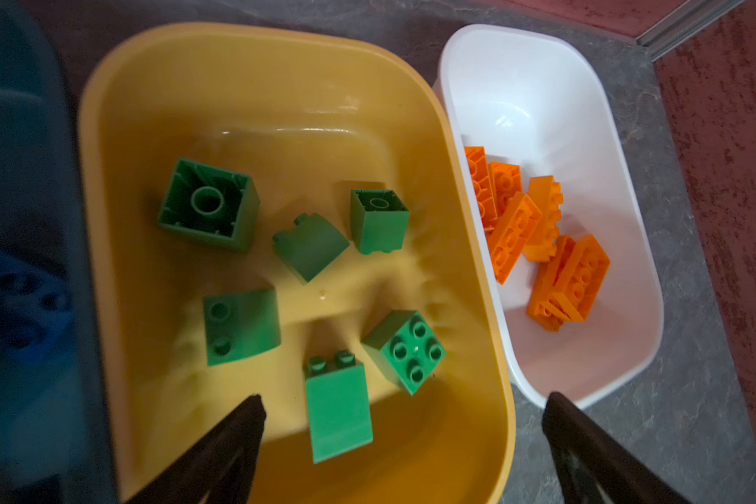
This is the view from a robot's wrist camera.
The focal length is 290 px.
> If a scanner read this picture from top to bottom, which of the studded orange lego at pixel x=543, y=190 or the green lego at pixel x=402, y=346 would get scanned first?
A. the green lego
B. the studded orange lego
B
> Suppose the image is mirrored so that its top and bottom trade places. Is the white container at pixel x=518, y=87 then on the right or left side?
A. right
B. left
A
